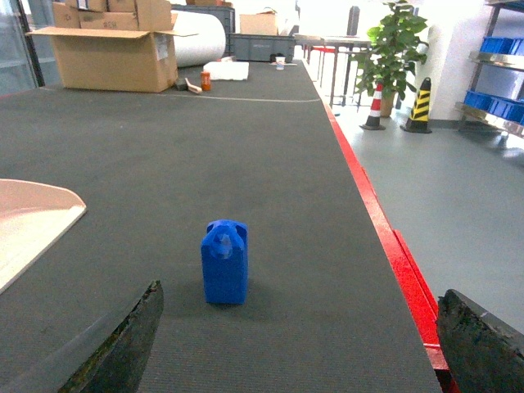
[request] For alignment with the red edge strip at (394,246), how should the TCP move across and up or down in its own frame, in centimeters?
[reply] It's 17.2cm to the right and 22.5cm down in the gripper's frame.
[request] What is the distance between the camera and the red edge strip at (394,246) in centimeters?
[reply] Depth: 48.1cm.
